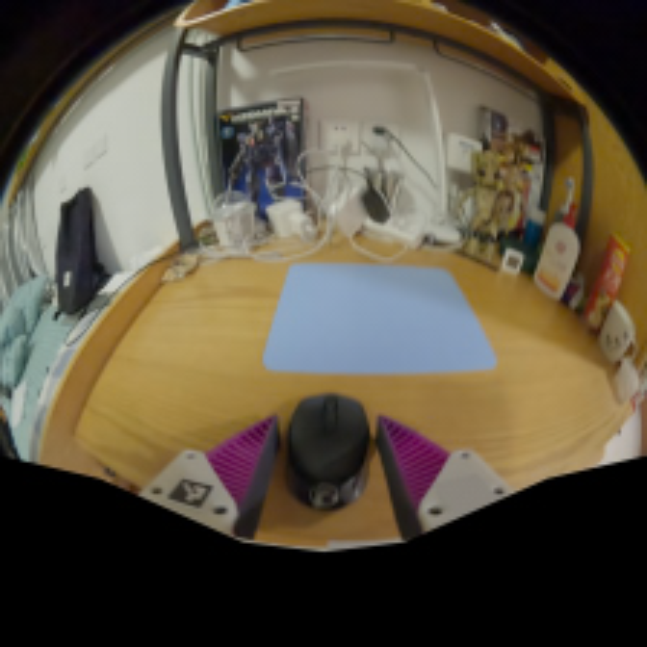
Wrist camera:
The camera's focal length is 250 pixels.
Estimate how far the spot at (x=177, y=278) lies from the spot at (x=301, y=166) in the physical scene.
335 millimetres
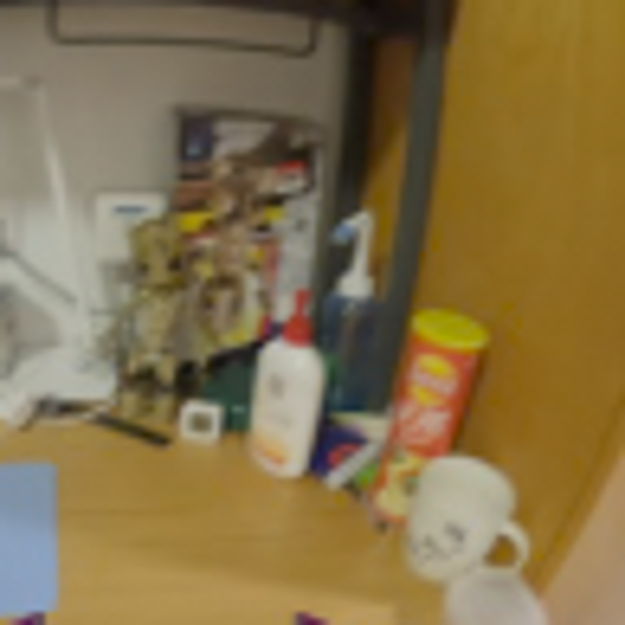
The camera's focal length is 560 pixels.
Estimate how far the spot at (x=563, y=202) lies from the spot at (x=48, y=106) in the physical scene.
615 millimetres
